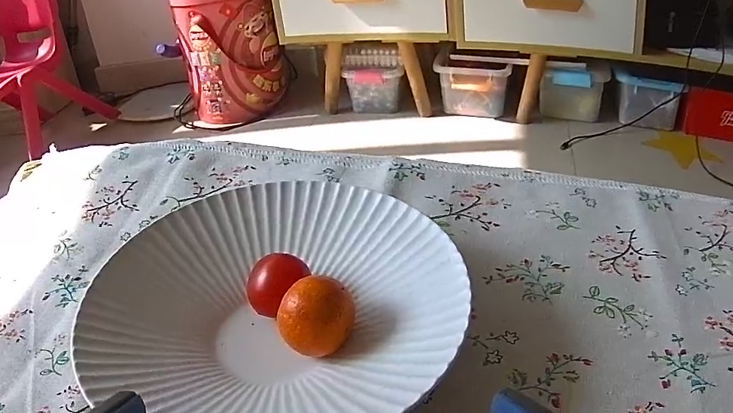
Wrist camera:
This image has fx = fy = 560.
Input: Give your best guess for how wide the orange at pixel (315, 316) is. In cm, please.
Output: 3.7 cm
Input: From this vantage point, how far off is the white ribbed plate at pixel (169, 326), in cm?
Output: 31.1 cm
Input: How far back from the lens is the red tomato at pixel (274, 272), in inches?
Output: 12.2 in
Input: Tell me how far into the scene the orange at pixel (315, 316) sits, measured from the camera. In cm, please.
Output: 27.5 cm
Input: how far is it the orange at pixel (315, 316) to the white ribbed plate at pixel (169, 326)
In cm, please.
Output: 9.1 cm
